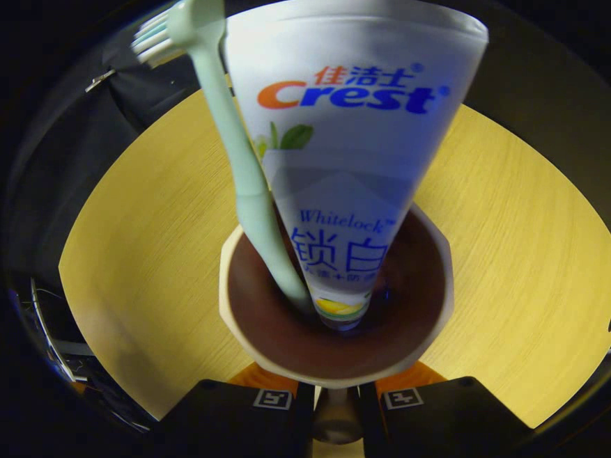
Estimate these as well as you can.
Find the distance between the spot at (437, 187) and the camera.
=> 7.5 in
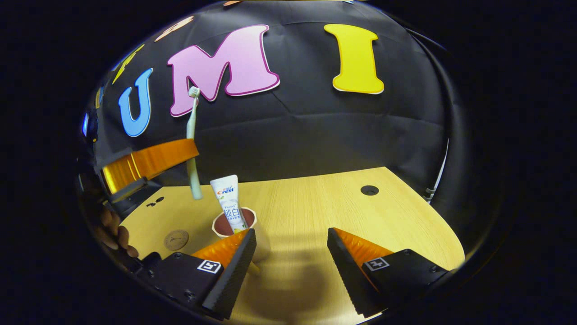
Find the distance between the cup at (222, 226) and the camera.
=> 8.5 in
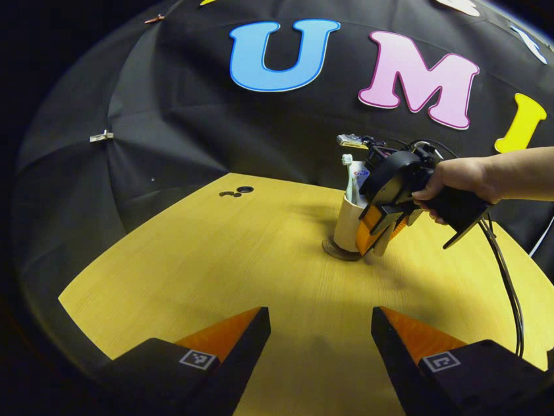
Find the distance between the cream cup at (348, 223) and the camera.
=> 12.9 in
